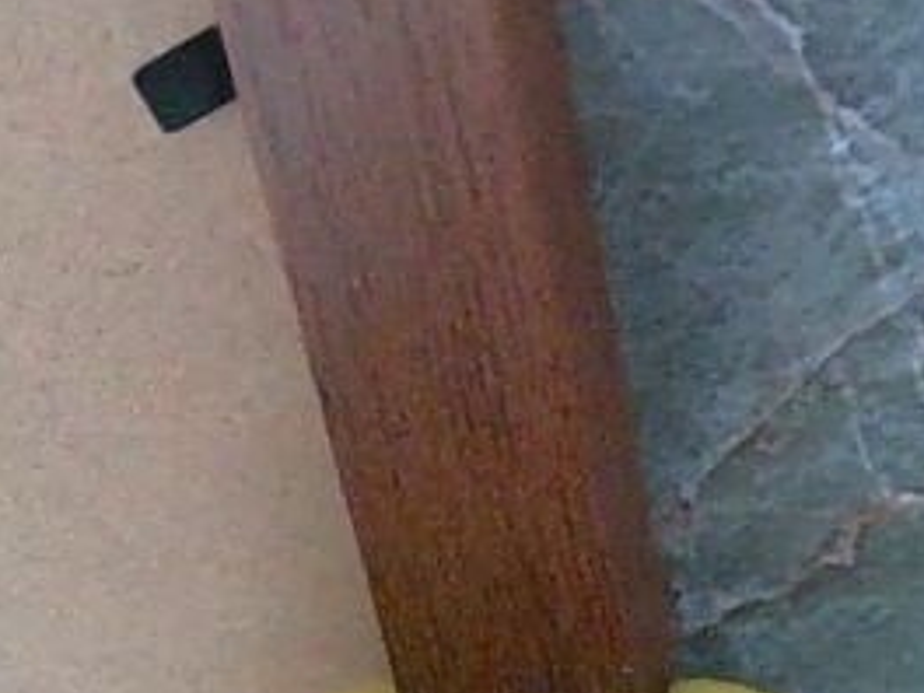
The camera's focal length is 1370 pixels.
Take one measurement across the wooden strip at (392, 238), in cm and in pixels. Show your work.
Real span ≈ 1.8 cm
Opposite edges: (287, 266), (585, 189)
Apparent span = sqrt((585 - 287)^2 + (266 - 189)^2) = 308 px
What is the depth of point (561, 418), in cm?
7.6
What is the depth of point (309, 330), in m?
0.077
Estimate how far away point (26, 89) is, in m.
0.091
